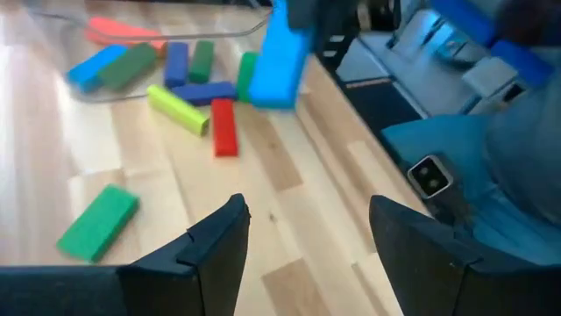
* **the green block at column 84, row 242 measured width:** 3.2cm.
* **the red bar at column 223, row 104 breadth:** 2.5cm.
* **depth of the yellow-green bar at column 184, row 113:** 30.7cm.
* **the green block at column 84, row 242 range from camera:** 21.7cm.
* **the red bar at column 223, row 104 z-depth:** 33.9cm.
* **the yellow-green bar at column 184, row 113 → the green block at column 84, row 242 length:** 15.3cm.
